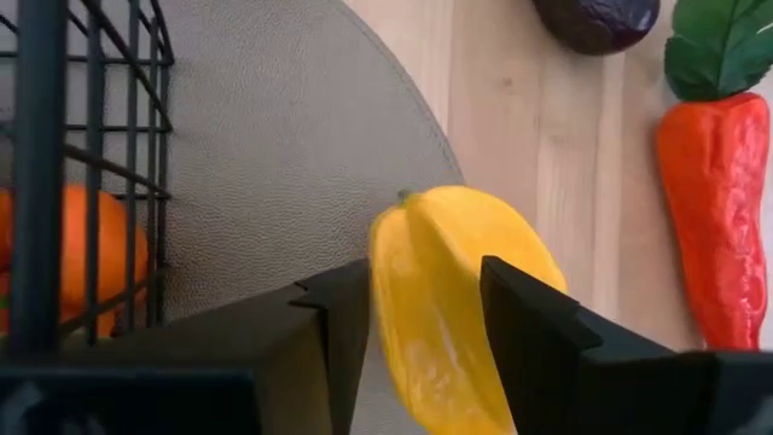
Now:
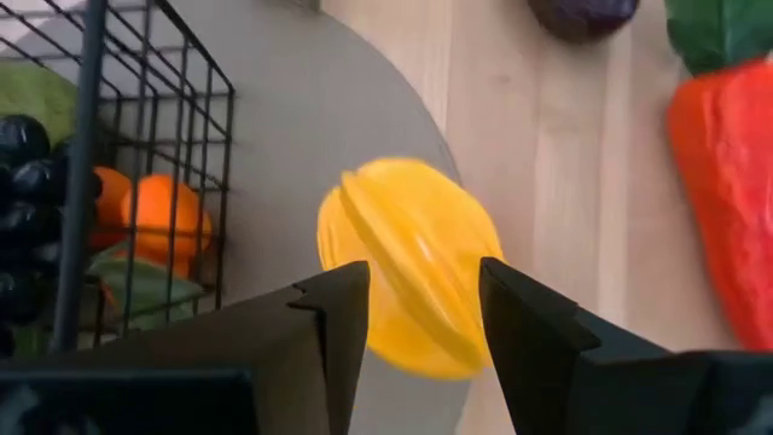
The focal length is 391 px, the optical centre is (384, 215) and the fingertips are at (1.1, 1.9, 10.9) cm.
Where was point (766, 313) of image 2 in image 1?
[740, 326]
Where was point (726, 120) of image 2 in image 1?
[720, 148]
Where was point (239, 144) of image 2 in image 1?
[180, 135]
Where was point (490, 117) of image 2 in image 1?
[493, 122]
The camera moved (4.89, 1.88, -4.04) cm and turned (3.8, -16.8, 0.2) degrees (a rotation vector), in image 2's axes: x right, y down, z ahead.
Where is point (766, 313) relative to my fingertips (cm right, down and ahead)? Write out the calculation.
Match in image 1: (740, 326)
Lens distortion: small
With the camera's turn undone = (740, 326) rotated by (-3.8, 16.8, -0.2) degrees = (1057, 410)
Parallax in x = 1057 − 766 = 291 px
Pixels from centre = 1057 − 384 = 673 px
Depth = (focal length × move right − pixels from centre × move ahead) ÷ parallax = (391 × 4.89 − 673 × (-4.04)) ÷ 291 = (1911.99 − (-2718.92)) ÷ 291 = 4630.91 ÷ 291 = 15.9 cm
Right of the camera ≈ 15.7 cm
Down from the camera ≈ 4.0 cm
From the fingertips = (right, down, depth) − fingertips = (15.7, 4.0, 15.9) − (1.1, 1.9, 10.9) = (14.6, 2.1, 5.0) cm
Between the fingers? no
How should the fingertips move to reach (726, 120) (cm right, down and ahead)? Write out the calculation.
Match in image 1: (720, 148)
Lens distortion: small
With the camera's turn undone = (720, 148) rotated by (-3.8, 16.8, -0.2) degrees = (990, 151)
Parallax in x = 990 − 726 = 264 px
Pixels from centre = 990 − 384 = 606 px
Depth = (focal length × move right − pixels from centre × move ahead) ÷ parallax = (391 × 4.89 − 606 × (-4.04)) ÷ 264 = (1911.99 − (-2448.24)) ÷ 264 = 4360.23 ÷ 264 = 16.5 cm
Right of the camera ≈ 14.7 cm
Down from the camera ≈ -4.1 cm
From the fingertips = (right, down, depth) − fingertips = (14.7, -4.1, 16.5) − (1.1, 1.9, 10.9) = (13.6, -6.0, 5.6) cm
Between the fingers? no
